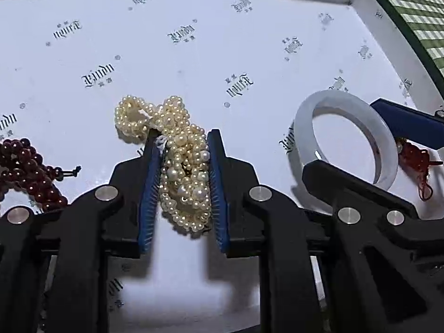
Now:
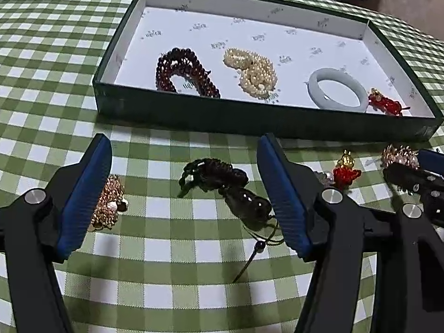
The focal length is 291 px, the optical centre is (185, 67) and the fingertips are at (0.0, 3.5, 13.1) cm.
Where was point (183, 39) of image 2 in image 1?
[35, 71]
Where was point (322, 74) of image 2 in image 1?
[318, 105]
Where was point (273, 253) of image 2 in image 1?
out of view
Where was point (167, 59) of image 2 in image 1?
out of view
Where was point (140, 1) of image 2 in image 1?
out of view
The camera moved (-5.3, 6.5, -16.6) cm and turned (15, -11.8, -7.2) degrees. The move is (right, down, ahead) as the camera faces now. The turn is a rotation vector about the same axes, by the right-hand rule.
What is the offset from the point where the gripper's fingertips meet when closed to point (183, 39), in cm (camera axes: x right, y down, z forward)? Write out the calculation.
In image 1: (35, 71)
Lens distortion: large, but it has little effect on this depth
Without the rotation = (35, 71) rotated by (-15, 11.8, 7.2) degrees = (97, 131)
Parallax in y = 131 − 39 = 92 px
Pixels from centre = 131 − 67 = 64 px
Depth = (focal length × move down − pixels from centre × move ahead) ÷ parallax = (291 × 6.5 − 64 × (-16.6)) ÷ 92 = (1891.5 − (-1062.4)) ÷ 92 = 2953.9 ÷ 92 = 32.1 cm
Right of the camera = (x − centre x) × depth ÷ focal length = (183 − 185) × 32.1 ÷ 291 = -0.2 cm
Down from the camera = (y − centre y) × depth ÷ focal length = (39 − 67) × 32.1 ÷ 291 = -3.1 cm
Offset = (right, down, depth) − fingertips = (-0.2, -3.1, 32.1) − (0.0, 3.5, 13.1) = (-0.2, -6.6, 19.0) cm
Is that point where the fingertips would close? no
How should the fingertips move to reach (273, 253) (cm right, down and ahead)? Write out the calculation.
In image 1: out of view, so can't triangulate
Depth by eye ≈ 14.1 cm
Right of the camera ≈ 5.2 cm
Down from the camera ≈ 11.1 cm
Offset = (right, down, depth) − fingertips = (5.2, 11.1, 14.1) − (0.0, 3.5, 13.1) = (5.2, 7.6, 1.0) cm
Is that point where the fingertips would close? no
